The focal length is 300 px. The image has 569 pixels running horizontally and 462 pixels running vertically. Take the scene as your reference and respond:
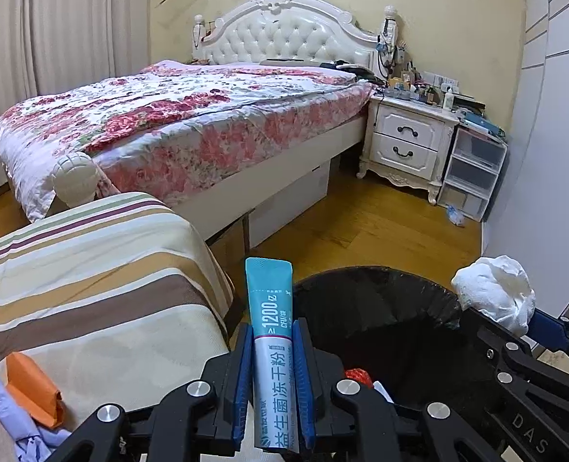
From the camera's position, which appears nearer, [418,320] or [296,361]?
[296,361]

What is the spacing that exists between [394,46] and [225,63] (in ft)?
4.822

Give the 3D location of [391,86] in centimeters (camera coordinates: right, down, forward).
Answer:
(69.4, -94.7, 167.8)

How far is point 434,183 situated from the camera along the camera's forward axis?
1585 mm

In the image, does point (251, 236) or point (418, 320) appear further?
point (251, 236)

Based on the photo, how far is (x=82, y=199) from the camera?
44.8cm

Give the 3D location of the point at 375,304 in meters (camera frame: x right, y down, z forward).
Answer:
(0.106, 0.083, 0.323)

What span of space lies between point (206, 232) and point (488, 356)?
821 mm

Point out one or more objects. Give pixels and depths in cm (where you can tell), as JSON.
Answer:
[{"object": "orange paper", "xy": [31, 390]}, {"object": "paper ball", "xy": [494, 293], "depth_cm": 13.0}, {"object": "striped table cover", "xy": [75, 281], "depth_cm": 19.4}, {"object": "floral bed", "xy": [181, 126], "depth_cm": 65.8}, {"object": "purple wad", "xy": [21, 421]}, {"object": "black-lined trash bin", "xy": [365, 315], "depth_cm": 32.0}]

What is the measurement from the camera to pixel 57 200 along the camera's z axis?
44.3 centimetres

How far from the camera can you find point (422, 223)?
1.471 meters

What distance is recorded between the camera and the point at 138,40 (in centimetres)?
234.6

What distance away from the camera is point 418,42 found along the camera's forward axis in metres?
1.564

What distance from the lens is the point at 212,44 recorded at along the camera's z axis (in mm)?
2320

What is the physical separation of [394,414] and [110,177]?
0.614 metres

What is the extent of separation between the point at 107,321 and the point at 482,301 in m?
0.232

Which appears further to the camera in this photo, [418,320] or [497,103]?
[497,103]

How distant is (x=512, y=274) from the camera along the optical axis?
13.0 centimetres
